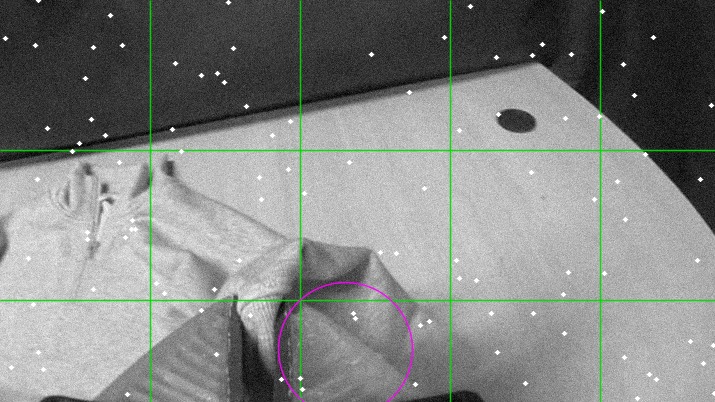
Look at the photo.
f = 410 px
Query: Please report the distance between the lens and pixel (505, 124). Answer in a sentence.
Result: It's roughly 0.505 m from the lens.
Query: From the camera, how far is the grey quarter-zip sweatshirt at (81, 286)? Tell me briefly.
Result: Somewhere near 0.350 m.
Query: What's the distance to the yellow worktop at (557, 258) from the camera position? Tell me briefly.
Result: About 0.357 m.
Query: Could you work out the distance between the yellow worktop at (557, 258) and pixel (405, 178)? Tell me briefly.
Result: Approximately 0.199 m.
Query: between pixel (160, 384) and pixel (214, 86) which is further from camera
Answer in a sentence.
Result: My answer is pixel (214, 86).
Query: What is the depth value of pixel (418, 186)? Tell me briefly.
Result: Depth: 0.446 m.
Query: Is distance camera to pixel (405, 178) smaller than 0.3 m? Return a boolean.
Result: False
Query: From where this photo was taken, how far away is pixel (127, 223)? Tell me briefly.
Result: Approximately 0.399 m.
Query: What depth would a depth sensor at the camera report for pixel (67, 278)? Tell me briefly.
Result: Depth: 0.358 m.
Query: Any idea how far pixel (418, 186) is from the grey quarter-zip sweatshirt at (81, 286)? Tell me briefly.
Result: 0.391 m
